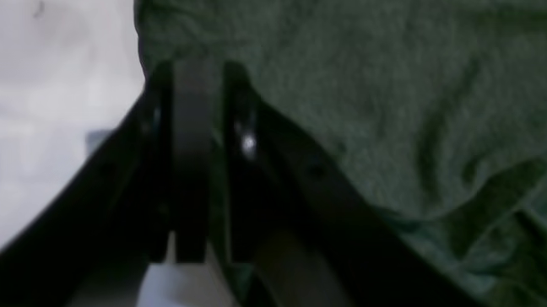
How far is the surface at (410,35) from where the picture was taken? 19.4 centimeters
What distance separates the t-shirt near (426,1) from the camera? 19.2 centimeters
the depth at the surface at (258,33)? 18.7 centimeters
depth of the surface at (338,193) 7.6 centimeters
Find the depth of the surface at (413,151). 20.1 centimeters
